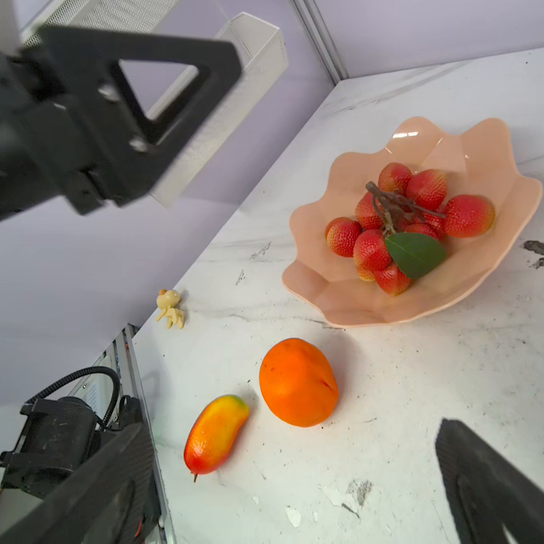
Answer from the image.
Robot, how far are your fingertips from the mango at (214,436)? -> 268 millimeters
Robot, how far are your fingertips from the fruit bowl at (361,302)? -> 238 millimeters
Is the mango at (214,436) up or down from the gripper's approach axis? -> down
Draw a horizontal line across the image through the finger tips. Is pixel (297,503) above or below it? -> below
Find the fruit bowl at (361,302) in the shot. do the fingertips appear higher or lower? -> lower
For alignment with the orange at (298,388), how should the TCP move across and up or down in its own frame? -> 10 millimeters right, 124 millimeters down
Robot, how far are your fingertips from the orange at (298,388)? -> 181 millimeters
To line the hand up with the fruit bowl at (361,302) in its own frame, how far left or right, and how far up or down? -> 77 millimeters right, 91 millimeters down
